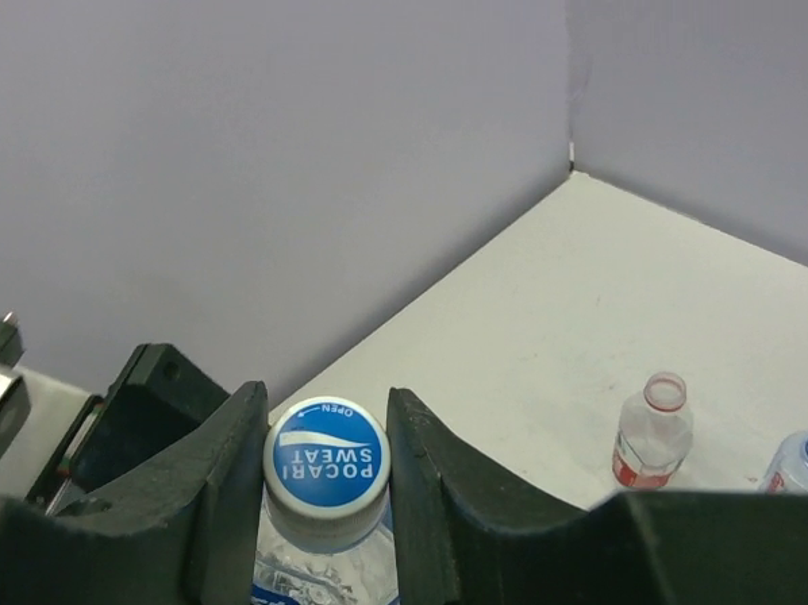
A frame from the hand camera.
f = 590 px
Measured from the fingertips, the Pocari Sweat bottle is 0.022 metres away.
